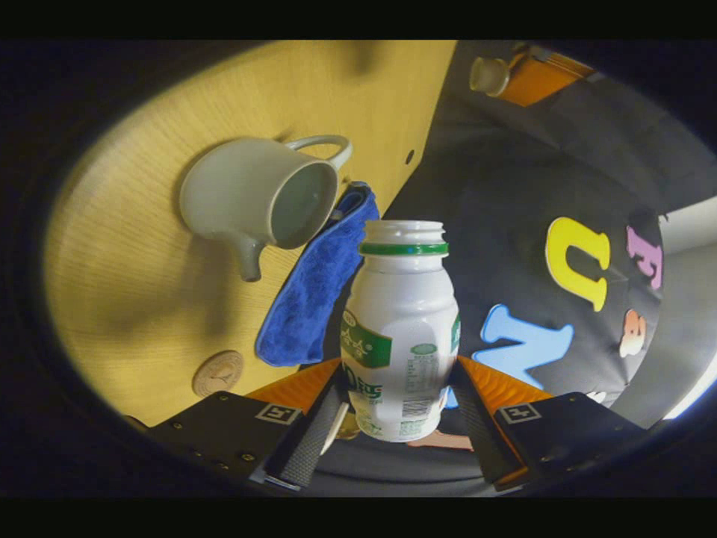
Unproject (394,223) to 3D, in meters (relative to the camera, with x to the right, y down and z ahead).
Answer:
(0.014, -0.021, 0.098)

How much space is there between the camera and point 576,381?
0.382 m

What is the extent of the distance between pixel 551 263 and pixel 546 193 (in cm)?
34.3

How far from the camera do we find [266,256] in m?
0.223

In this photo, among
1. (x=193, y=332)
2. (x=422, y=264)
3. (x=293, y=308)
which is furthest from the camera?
(x=293, y=308)

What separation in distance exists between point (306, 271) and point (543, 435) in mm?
280

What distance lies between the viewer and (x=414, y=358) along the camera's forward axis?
0.322 ft

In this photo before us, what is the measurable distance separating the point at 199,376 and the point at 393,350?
0.190m

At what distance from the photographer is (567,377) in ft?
1.301

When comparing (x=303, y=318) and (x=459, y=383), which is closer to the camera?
(x=459, y=383)

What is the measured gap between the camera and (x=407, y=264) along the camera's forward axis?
0.098 metres

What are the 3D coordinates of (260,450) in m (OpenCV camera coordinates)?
(-0.031, 0.058, 0.048)

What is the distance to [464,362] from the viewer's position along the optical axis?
11.7 cm

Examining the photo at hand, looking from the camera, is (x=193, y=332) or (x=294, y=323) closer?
(x=193, y=332)

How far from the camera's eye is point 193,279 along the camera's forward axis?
0.486ft

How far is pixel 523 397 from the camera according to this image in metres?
0.074

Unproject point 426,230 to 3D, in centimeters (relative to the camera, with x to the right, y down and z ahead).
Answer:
(2.8, -1.9, 9.8)

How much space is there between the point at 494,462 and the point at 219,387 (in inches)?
9.91

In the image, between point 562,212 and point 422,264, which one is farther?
point 562,212

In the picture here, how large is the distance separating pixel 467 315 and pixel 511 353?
15.3cm

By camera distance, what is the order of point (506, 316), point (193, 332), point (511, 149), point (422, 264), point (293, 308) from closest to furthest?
point (422, 264) < point (193, 332) < point (293, 308) < point (506, 316) < point (511, 149)

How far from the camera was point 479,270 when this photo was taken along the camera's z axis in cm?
55.8

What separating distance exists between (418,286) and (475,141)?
91.6 cm
